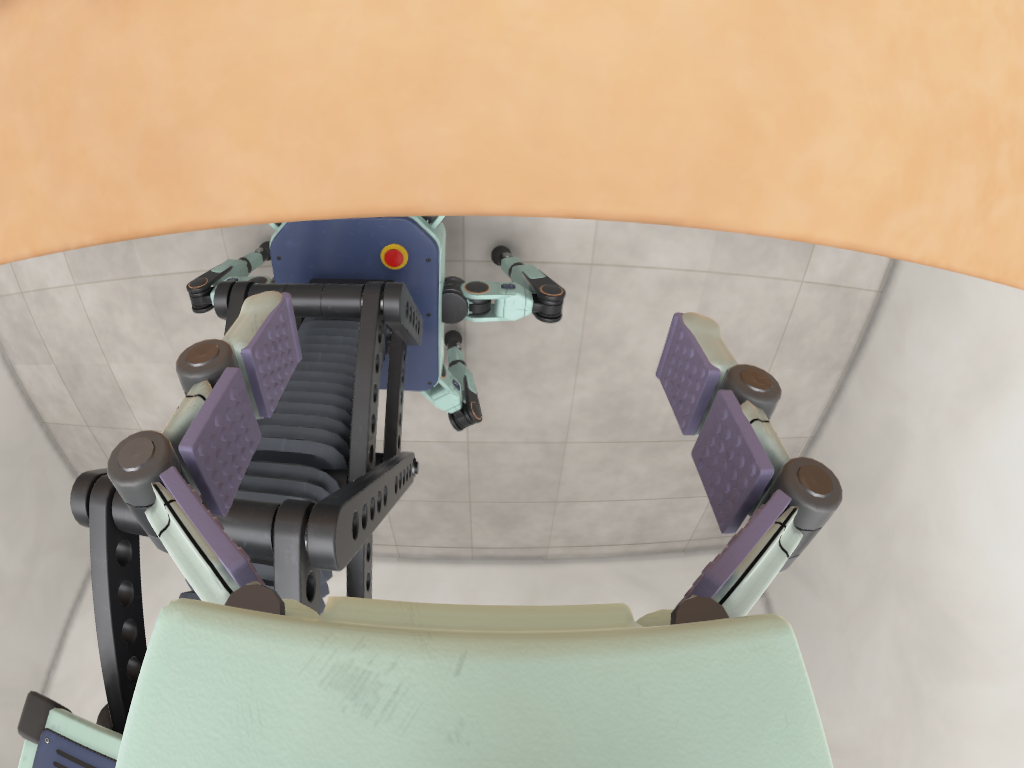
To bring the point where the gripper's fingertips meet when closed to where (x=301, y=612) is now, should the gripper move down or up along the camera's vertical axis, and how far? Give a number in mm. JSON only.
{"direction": "down", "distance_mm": 46}

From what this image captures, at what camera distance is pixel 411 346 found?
935mm

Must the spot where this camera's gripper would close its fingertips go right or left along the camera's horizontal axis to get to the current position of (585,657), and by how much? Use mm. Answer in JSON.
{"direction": "right", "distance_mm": 16}

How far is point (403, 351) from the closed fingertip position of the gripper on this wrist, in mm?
709

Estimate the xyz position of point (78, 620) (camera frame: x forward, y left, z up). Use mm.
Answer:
(1450, 1907, -1041)

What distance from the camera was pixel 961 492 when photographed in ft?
2.869

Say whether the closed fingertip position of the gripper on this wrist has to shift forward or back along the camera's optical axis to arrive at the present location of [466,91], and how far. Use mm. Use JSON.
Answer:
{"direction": "forward", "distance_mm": 86}

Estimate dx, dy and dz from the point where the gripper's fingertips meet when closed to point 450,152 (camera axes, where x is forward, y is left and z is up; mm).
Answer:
(107, 24, 108)

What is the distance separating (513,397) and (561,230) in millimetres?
507

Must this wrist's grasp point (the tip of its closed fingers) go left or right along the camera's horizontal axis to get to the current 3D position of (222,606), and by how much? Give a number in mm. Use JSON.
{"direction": "left", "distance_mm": 25}

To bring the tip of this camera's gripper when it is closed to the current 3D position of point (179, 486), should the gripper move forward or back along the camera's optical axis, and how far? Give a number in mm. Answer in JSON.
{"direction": "back", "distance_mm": 65}

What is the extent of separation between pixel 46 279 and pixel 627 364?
180.3 centimetres

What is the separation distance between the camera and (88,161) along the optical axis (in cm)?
22.0

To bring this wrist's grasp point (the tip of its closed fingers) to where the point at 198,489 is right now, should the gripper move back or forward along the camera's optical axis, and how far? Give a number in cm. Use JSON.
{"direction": "back", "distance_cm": 4.3}

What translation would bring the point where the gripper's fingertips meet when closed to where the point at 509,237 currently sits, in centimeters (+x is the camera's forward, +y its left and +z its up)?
(97.0, -0.3, 31.8)

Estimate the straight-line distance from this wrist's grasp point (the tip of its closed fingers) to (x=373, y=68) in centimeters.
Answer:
17.5

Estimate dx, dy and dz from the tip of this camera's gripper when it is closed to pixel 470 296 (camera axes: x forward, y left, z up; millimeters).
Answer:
(766, 67, 145)

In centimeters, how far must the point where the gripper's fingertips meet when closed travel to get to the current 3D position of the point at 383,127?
16.5

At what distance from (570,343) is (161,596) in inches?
77.12

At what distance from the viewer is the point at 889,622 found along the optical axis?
106.0cm
